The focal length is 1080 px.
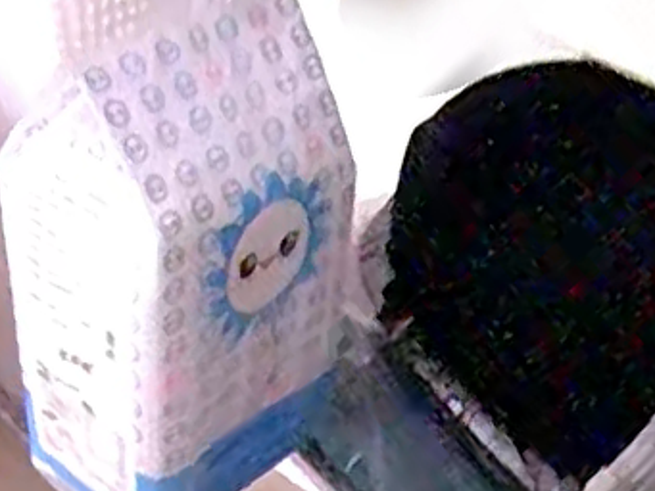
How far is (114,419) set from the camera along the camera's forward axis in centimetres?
39.8

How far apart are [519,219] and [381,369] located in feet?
0.305

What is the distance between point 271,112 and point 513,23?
19.2cm

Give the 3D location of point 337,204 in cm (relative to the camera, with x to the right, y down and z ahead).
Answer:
(0.3, -1.6, 41.9)

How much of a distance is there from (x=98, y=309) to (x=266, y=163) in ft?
0.257

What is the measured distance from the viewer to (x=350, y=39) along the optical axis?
504 millimetres

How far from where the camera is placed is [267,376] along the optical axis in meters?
0.427

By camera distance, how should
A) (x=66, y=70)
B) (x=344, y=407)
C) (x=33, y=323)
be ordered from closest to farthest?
(x=66, y=70)
(x=33, y=323)
(x=344, y=407)

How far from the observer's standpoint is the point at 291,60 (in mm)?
400

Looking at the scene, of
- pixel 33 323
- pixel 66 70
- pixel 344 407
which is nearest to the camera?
pixel 66 70

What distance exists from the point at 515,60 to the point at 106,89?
0.887 feet

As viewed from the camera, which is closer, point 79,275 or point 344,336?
point 79,275

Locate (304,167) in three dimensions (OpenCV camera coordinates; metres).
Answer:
(-0.009, -0.028, 0.398)

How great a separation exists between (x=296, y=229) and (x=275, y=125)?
1.55 inches

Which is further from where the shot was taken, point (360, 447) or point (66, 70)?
point (360, 447)

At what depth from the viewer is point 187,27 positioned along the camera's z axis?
1.200ft

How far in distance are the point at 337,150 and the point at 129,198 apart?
0.092m

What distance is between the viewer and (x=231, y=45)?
15.00 inches

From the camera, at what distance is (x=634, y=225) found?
0.500 metres

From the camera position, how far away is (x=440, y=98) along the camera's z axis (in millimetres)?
555

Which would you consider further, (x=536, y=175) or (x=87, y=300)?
(x=536, y=175)

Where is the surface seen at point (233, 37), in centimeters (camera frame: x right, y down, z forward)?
(-3.3, -7.3, 38.2)

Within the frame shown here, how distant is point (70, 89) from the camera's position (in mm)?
361
